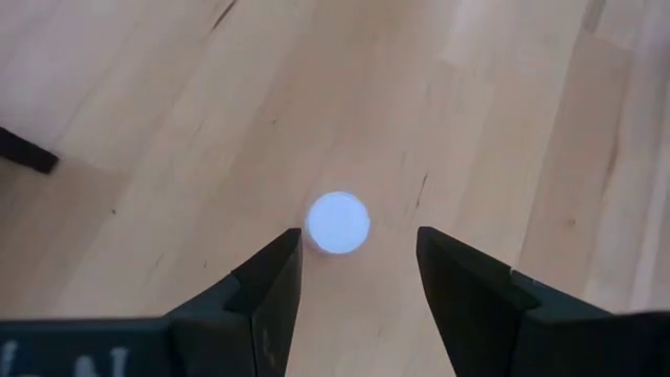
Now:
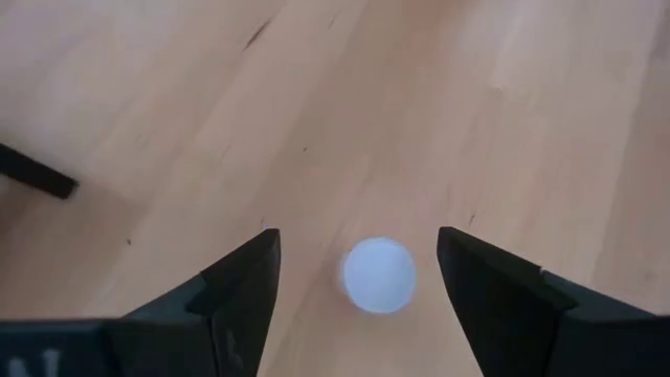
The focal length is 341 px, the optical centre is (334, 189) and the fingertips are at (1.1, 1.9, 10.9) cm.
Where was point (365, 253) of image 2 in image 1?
[327, 205]
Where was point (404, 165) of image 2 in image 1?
[364, 132]
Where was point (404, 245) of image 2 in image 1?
[360, 198]
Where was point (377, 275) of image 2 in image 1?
[337, 223]
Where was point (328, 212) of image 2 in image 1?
[297, 174]
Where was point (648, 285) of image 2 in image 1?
[570, 230]
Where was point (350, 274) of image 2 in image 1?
[314, 220]
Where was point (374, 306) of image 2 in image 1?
[334, 248]
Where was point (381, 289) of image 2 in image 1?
[340, 234]
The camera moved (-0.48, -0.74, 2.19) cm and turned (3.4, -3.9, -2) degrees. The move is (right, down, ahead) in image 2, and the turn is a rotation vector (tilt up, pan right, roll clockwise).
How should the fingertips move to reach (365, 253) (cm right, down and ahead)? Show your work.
Match in image 1: (327, 205)
Lens distortion: small
Without the rotation = (327, 205) rotated by (-3.4, 3.9, 2) degrees = (349, 226)
Shift in y = 226 − 253 = -27 px
Pixels from centre = 226 − 189 = 37 px
Depth = (focal length × move down − pixels from centre × move ahead) ÷ shift = (341 × (-0.74) − 37 × 2.19) ÷ (-27) = (-252.34 − 81.03) ÷ (-27) = -333.37 ÷ (-27) = 12.3 cm
Right of the camera = (x − centre x) × depth ÷ focal length = (365 − 334) × 12.3 ÷ 341 = 1.1 cm
Down from the camera = (y − centre y) × depth ÷ focal length = (253 − 189) × 12.3 ÷ 341 = 2.3 cm
Offset = (right, down, depth) − fingertips = (1.1, 2.3, 12.3) − (1.1, 1.9, 10.9) = (0.0, 0.4, 1.4) cm
If I closed now, would that point be between the fingertips? maybe
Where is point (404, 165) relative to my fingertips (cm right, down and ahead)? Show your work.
Match in image 1: (364, 132)
Lens distortion: small
Without the rotation = (364, 132) rotated by (-3.4, 3.9, 2) degrees = (389, 154)
Shift in x = 389 − 404 = -15 px
Pixels from centre = 389 − 334 = 55 px
Depth = (focal length × move right − pixels from centre × move ahead) ÷ shift = (341 × (-0.48) − 55 × 2.19) ÷ (-15) = (-163.68 − 120.45) ÷ (-15) = -284.13 ÷ (-15) = 18.9 cm
Right of the camera = (x − centre x) × depth ÷ focal length = (404 − 334) × 18.9 ÷ 341 = 3.9 cm
Down from the camera = (y − centre y) × depth ÷ focal length = (165 − 189) × 18.9 ÷ 341 = -1.3 cm
Offset = (right, down, depth) − fingertips = (3.9, -1.3, 18.9) − (1.1, 1.9, 10.9) = (2.8, -3.2, 8.0) cm
If I closed now, would that point be between the fingertips? no
